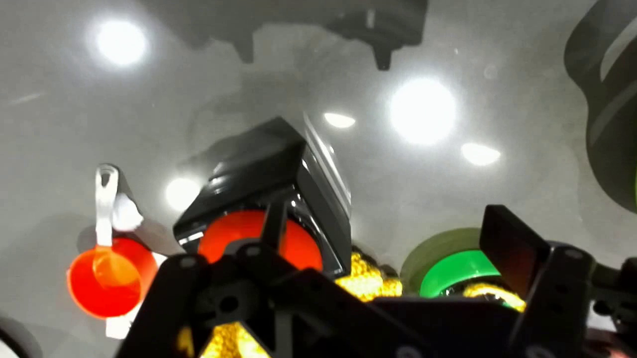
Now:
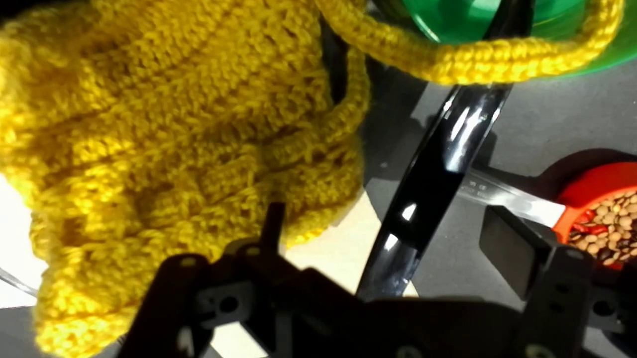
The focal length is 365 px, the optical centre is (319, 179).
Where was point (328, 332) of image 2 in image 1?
on the gripper
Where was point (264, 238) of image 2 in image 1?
on the gripper
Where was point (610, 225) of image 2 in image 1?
out of view
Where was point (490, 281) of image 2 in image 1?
out of view
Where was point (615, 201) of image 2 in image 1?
out of view
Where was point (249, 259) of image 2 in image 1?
on the gripper
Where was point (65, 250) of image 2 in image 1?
out of view
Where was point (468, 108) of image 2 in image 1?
out of view
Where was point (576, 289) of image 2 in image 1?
on the gripper
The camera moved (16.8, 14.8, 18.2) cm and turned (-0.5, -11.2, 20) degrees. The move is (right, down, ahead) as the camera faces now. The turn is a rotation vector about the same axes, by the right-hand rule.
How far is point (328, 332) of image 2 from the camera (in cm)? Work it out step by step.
Match in image 1: it moves with the camera, so can't triangulate
Estimated depth ≈ 7.9 cm
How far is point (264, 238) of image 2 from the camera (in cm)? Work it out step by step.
Match in image 1: it moves with the camera, so can't triangulate
Estimated depth ≈ 12.6 cm
